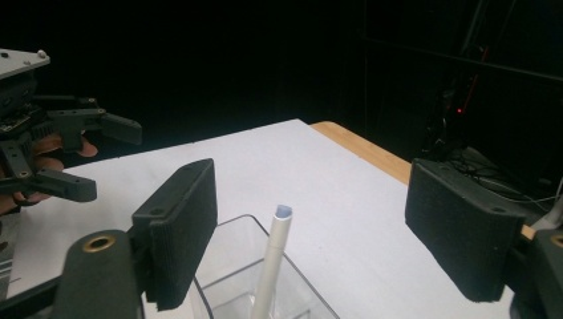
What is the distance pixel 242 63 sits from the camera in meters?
0.995

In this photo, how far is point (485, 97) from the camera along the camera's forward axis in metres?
1.768

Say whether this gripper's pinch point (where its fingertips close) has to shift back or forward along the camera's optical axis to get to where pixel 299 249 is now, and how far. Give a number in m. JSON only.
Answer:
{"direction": "forward", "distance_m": 0.226}

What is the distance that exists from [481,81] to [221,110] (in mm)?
1691

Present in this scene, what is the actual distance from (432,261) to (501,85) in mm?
1821

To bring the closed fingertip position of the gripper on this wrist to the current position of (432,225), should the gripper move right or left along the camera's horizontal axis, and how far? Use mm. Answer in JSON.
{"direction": "right", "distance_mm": 36}

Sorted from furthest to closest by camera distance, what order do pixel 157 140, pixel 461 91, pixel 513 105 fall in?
pixel 461 91, pixel 513 105, pixel 157 140

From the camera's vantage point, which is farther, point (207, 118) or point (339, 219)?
point (207, 118)

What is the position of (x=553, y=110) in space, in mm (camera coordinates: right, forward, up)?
(1344, 1418, 239)

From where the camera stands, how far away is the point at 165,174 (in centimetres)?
45.3

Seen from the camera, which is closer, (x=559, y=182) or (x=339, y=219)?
(x=339, y=219)

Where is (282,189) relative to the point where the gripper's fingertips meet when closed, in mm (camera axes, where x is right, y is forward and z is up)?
(-7, 329, -39)

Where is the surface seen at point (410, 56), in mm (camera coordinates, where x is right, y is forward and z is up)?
(559, 1237, 442)

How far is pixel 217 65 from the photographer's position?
0.940 metres

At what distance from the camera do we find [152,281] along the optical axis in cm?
6.7

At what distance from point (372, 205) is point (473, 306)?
0.166 meters

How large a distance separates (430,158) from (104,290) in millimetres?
2104

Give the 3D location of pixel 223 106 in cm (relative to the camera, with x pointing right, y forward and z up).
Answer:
(-20.1, 101.3, 18.3)

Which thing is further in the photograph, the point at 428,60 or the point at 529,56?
the point at 529,56

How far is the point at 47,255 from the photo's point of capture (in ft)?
1.006

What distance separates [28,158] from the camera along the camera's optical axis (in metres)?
0.238

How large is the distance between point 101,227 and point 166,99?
0.609 meters

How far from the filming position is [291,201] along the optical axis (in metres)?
0.417

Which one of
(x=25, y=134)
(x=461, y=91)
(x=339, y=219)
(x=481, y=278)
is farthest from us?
(x=461, y=91)

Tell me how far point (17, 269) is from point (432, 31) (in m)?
1.599

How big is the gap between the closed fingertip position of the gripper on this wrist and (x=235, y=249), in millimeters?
138

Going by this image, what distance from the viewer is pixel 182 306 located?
269 millimetres
